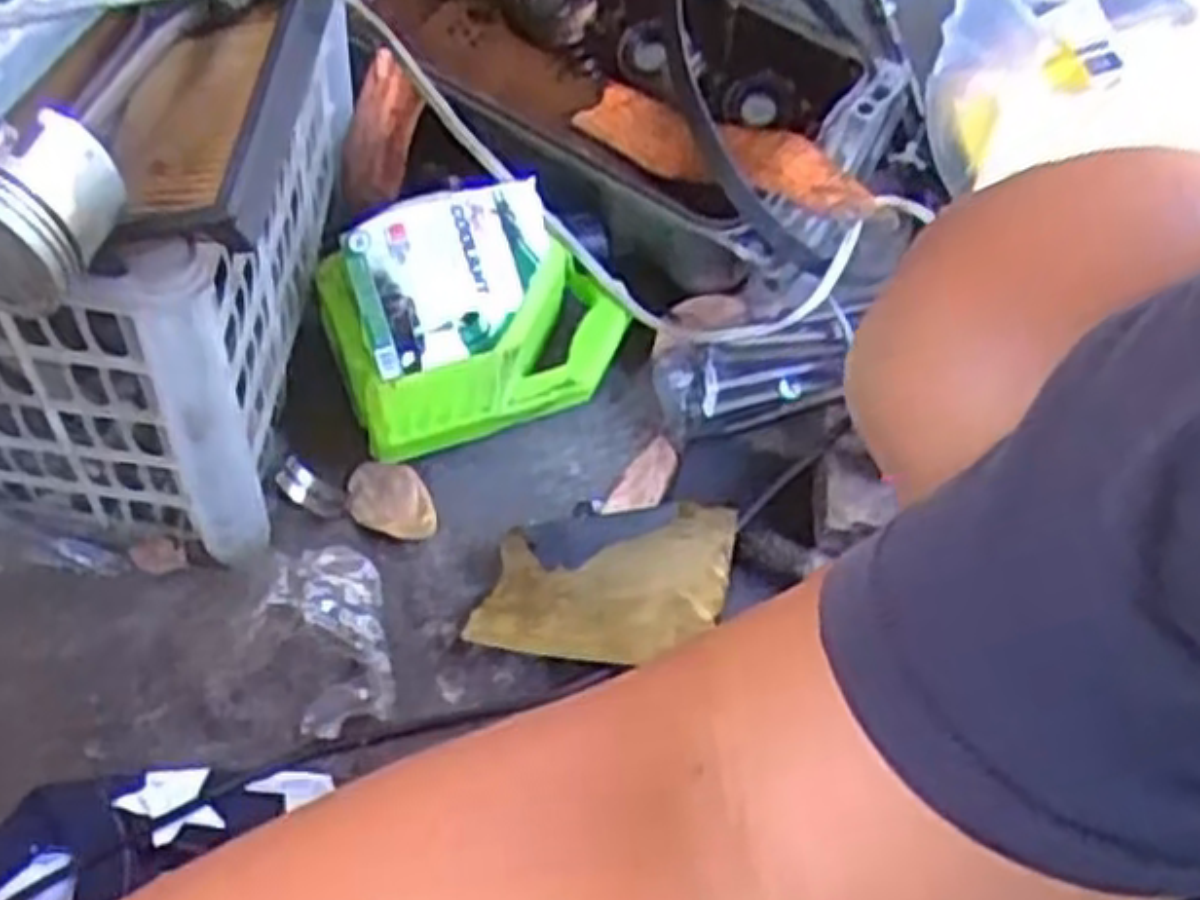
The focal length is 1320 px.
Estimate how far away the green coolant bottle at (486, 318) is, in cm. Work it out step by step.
Opposite edges: (354, 413), (630, 319)
True size ≈ 17.3 cm
Apparent size = √((630 - 354)² + (413 - 319)²) = 292 px
Depth = focal length × true size / apparent size = 1320 × 17.3 / 292 = 78.2 cm
